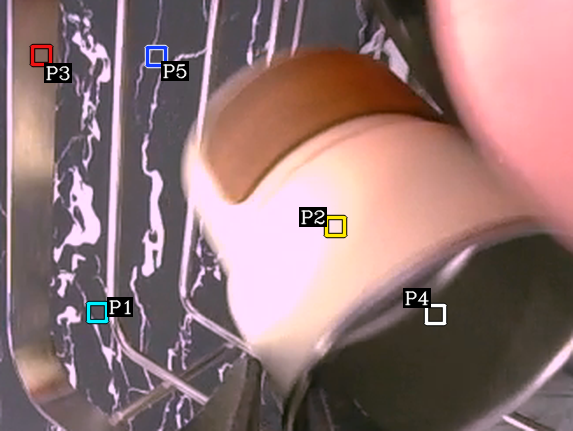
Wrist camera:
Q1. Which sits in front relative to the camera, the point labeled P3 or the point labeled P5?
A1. The point labeled P3

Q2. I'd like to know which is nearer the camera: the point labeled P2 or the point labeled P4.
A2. The point labeled P2

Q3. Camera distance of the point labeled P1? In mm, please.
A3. 363mm

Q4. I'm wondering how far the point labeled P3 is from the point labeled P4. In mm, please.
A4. 120mm

